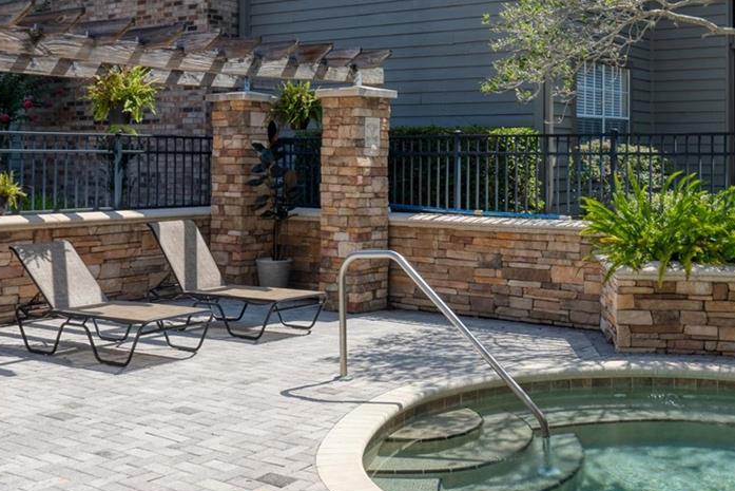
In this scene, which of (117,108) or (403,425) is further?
(117,108)

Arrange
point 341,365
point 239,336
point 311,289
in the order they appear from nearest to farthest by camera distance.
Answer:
point 341,365 < point 239,336 < point 311,289

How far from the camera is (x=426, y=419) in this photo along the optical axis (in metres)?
6.56

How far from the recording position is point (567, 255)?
9315 millimetres

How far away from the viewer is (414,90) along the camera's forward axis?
45.2ft

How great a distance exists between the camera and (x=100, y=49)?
8992mm

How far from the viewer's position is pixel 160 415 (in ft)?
21.4

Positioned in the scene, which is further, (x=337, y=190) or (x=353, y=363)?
(x=337, y=190)

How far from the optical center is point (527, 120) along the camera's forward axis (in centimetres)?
1255

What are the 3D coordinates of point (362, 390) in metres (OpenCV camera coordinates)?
(-0.01, 1.01, 6.91)

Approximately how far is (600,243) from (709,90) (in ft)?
24.7

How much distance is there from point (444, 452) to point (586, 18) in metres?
7.83

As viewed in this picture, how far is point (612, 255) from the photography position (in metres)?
8.01

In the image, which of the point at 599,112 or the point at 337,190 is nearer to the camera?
the point at 337,190

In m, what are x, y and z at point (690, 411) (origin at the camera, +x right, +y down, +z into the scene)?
(2.30, 1.17, 6.62)

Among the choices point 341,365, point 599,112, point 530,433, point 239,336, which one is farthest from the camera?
point 599,112

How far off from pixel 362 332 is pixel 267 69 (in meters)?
3.09

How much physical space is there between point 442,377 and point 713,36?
383 inches

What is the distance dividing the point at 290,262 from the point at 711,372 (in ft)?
17.8

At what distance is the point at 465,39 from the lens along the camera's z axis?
13121 millimetres

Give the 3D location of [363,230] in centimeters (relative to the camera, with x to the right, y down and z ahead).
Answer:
(-3, -18, 1027)

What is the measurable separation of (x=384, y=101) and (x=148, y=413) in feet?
15.8

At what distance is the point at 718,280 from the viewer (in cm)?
767
